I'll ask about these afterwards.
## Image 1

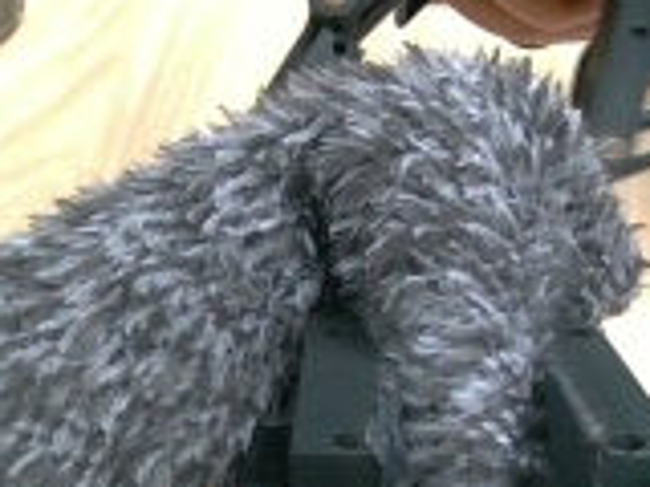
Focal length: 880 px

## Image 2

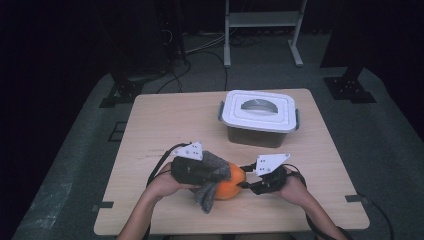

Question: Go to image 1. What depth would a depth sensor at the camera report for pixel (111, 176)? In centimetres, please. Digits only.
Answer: 30.2

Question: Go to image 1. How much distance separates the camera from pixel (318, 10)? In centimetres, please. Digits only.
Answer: 17.5

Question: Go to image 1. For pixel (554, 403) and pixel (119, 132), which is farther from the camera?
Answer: pixel (119, 132)

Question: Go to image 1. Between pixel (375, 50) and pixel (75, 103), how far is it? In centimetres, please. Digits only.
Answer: 12.2

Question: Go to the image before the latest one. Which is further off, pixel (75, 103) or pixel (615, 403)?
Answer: pixel (75, 103)

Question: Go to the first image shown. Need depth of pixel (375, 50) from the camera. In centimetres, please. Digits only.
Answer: 36.8

